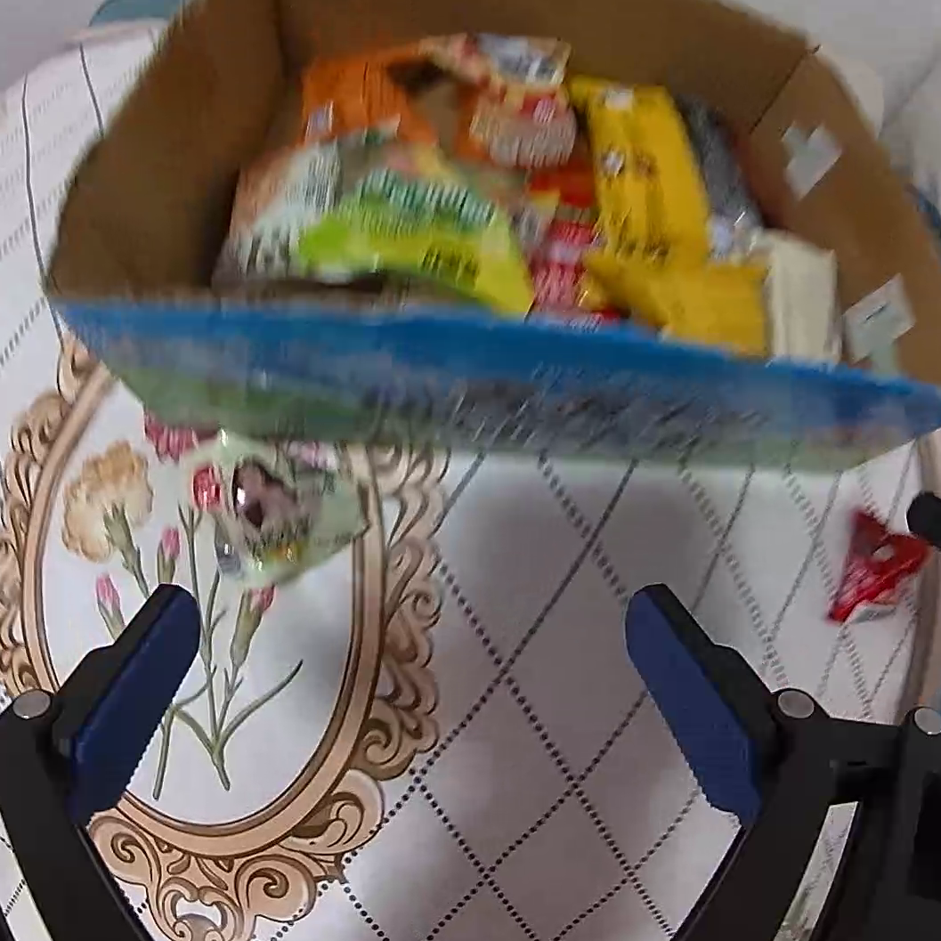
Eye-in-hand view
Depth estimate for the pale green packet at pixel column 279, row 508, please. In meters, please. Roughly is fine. ~0.20m
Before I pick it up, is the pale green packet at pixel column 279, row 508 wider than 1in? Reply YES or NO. YES
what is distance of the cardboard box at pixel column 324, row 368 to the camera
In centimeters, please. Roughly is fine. ~14cm
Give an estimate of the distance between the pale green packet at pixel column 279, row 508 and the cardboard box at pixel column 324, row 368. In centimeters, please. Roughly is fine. ~8cm
